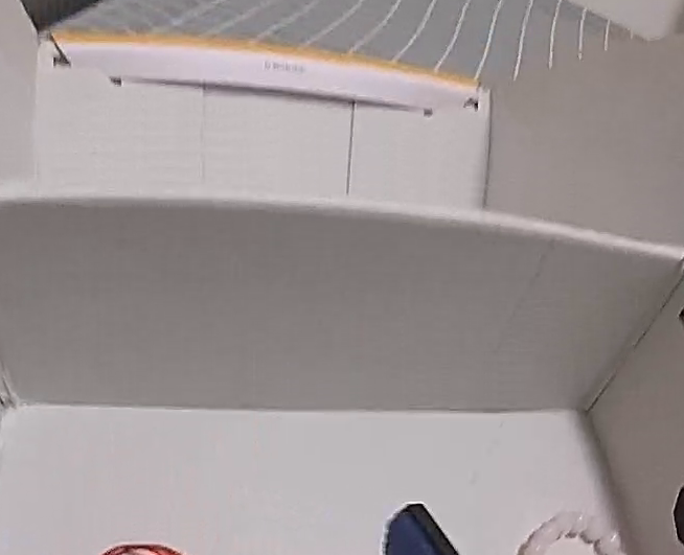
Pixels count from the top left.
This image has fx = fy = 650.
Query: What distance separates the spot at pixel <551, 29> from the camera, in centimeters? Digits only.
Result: 100.6
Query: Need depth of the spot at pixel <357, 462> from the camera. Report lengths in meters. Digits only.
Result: 0.299
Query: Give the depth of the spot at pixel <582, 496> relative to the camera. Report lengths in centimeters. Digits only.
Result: 31.9
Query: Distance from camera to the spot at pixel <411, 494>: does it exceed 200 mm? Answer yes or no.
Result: Yes.
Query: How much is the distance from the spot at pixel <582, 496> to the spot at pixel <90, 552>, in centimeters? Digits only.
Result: 25.2
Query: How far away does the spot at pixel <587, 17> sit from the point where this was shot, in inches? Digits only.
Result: 42.9
